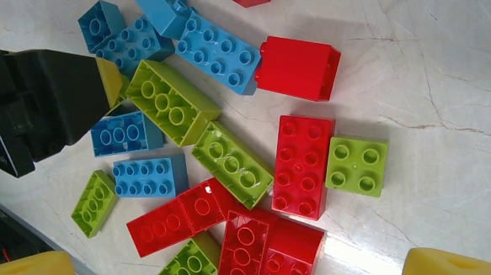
**Question:** Which direction, left or right, do you sweep the blue lego at x=102, y=23 to get it closer to the gripper, as the camera sees it?
**Answer:** Right.

**Question:** Relative to the gripper in the camera image, which side does the lime green brick at x=167, y=98 leave unoccupied, left or right?
**Answer:** Right.

**Question:** Would pushing the blue brick at x=214, y=50 to the left, as seen from the camera, move it toward the blue lego at x=102, y=23?
**Answer:** Yes.

**Question:** If a level laser beam moves downward across the image from its top, which of the blue brick at x=214, y=50 or the lime green brick at x=167, y=98 does it cross first?
**Answer:** The blue brick.

**Question:** To slide the lime green brick at x=167, y=98 toward the centre of the photo, which side of it should you push on, left or right?
**Answer:** Left.

